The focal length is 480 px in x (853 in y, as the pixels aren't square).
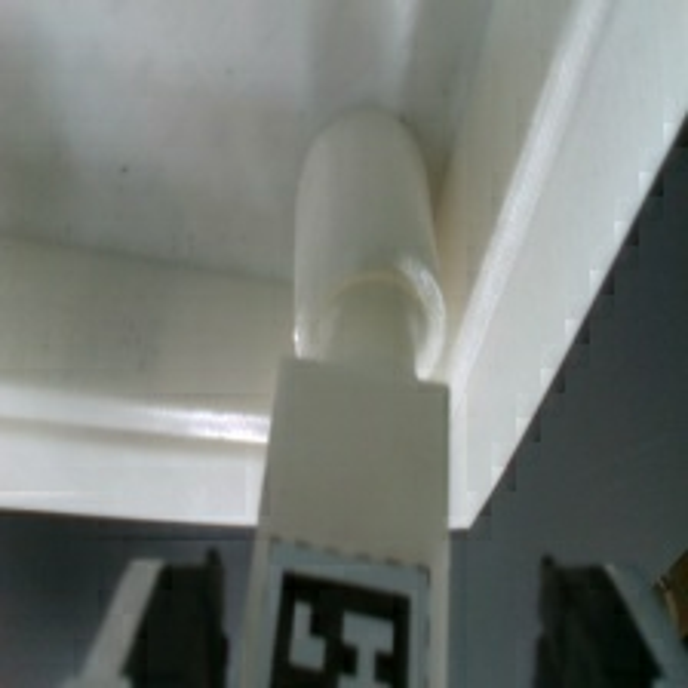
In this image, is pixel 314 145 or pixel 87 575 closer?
pixel 314 145

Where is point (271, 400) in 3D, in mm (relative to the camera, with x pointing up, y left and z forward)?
(-9, 19, 118)

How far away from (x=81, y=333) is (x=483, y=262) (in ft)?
0.301

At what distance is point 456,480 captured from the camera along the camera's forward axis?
13.5 centimetres

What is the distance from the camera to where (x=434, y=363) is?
0.105 m

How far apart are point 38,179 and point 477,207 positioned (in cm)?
10.0

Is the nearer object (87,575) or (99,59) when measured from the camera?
(99,59)

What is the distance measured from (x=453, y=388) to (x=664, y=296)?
0.277ft

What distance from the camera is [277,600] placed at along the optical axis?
75 mm

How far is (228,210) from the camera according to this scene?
0.395ft

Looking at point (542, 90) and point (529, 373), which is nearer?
point (542, 90)

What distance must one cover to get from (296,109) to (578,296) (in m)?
0.065

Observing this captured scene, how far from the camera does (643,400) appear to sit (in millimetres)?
178

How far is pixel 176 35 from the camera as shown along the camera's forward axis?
9.9 cm

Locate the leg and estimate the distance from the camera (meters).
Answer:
(363, 462), 0.081 meters

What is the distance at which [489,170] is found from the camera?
94 mm

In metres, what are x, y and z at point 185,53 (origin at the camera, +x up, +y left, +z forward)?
(0.033, 0.034, 0.102)

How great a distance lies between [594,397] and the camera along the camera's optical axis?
0.572ft
